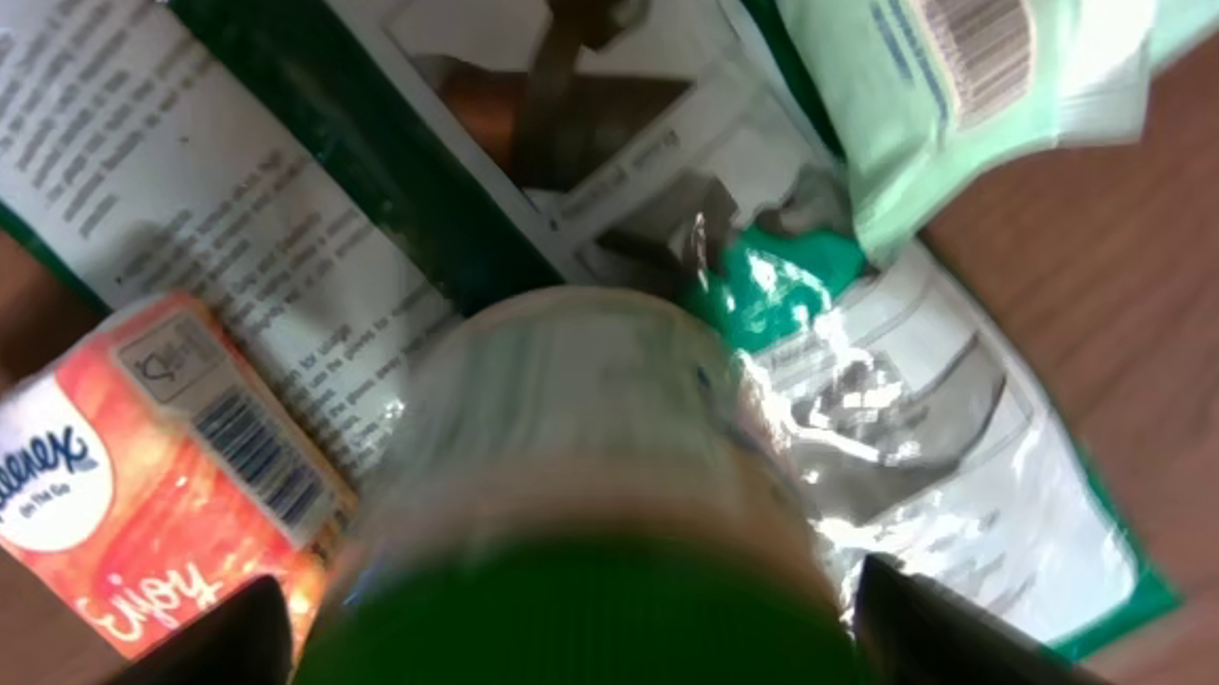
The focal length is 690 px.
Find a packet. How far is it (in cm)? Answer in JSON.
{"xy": [140, 473], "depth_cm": 11.2}
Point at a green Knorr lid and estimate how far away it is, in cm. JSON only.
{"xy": [611, 643], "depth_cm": 5.4}
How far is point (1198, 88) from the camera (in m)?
0.138
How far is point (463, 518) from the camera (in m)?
0.066
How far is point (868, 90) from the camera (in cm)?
11.3
